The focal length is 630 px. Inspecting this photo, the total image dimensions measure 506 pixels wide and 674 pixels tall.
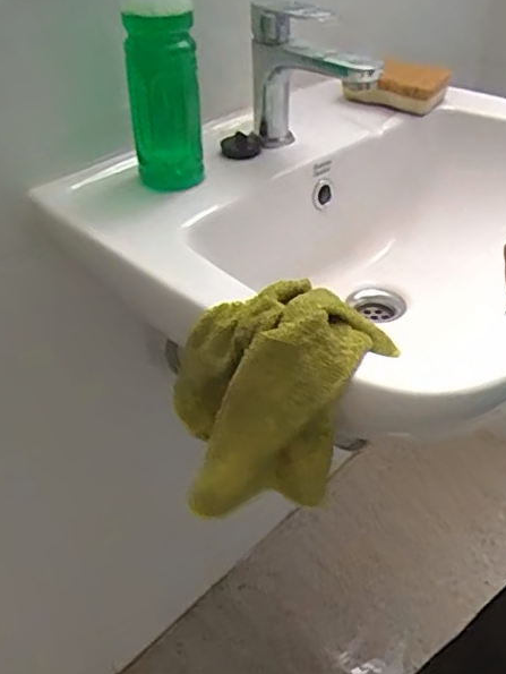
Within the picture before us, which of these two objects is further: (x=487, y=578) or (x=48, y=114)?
(x=487, y=578)

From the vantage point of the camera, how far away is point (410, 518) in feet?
3.771

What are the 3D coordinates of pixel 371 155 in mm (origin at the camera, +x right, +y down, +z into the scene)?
(122, -186, 642)

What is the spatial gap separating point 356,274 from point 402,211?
0.283ft

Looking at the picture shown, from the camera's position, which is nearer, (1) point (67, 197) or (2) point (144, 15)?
(2) point (144, 15)

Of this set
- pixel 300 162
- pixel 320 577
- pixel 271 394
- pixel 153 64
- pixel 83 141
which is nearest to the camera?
pixel 271 394

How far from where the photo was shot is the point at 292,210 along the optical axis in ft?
1.943

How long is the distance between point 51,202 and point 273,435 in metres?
0.288

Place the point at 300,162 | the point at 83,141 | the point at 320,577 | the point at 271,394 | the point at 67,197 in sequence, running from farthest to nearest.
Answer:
1. the point at 320,577
2. the point at 83,141
3. the point at 300,162
4. the point at 67,197
5. the point at 271,394

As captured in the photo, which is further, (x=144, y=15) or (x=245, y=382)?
(x=144, y=15)

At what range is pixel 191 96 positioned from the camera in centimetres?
51.0

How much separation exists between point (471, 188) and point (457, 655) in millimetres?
447

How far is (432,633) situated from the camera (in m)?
1.026

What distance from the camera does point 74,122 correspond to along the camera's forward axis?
67.8 cm

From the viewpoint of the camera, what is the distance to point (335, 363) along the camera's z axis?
0.337 m

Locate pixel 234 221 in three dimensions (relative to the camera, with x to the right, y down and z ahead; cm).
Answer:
(-1.5, -9.9, 54.2)

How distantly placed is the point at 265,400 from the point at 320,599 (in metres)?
0.826

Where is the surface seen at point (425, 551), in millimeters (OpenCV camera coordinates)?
(305, 378, 1115)

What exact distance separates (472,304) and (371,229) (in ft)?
0.424

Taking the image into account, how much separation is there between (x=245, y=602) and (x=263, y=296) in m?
0.831

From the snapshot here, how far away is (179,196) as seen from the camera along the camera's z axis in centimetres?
53.3

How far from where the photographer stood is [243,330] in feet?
1.192

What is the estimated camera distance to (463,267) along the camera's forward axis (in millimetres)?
654
